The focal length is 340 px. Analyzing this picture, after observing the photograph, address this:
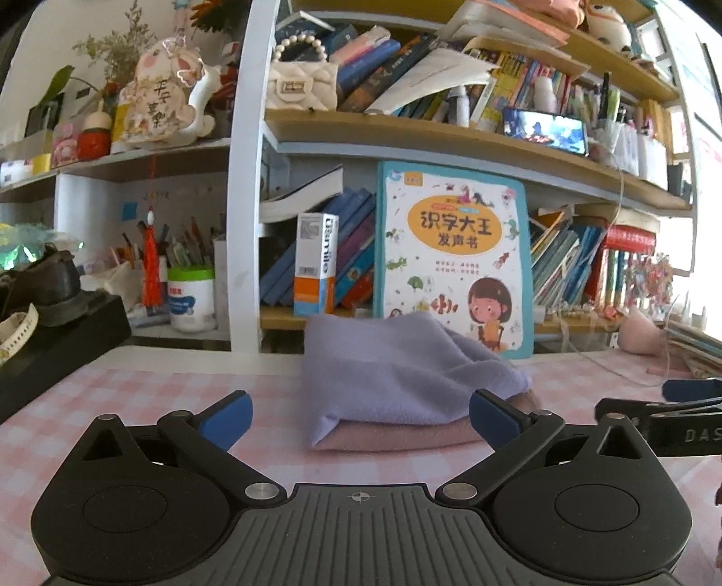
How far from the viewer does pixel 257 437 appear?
254 millimetres

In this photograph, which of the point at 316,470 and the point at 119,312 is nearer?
the point at 316,470

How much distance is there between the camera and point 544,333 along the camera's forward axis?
495mm

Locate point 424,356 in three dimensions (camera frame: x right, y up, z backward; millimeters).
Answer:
(58, -43, -312)

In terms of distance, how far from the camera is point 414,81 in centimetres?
37.4

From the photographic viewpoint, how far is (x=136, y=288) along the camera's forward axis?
525mm

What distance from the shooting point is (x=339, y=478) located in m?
0.212

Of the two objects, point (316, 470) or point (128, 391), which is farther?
point (128, 391)

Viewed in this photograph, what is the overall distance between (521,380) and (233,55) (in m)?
0.647

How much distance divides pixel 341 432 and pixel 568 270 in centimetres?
55.1

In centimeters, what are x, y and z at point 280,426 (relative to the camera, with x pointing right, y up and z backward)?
(-7.1, -10.0, -27.2)

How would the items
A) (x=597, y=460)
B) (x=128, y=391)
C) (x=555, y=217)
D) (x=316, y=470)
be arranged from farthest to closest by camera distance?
(x=555, y=217) → (x=128, y=391) → (x=316, y=470) → (x=597, y=460)

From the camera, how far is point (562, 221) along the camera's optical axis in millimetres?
554

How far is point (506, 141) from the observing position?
42.8 centimetres

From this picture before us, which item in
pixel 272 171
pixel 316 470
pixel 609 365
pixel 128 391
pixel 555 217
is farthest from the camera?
pixel 272 171

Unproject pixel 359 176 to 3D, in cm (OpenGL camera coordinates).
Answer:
(-0.5, 24.6, -58.3)

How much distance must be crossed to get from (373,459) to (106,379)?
31.9 cm

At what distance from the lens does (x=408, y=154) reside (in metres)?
0.524

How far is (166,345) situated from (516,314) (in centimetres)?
54.7

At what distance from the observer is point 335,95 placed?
1.323 feet

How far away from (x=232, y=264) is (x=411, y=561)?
425 mm

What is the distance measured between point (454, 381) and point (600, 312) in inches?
18.91

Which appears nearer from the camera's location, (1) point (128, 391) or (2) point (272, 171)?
(1) point (128, 391)
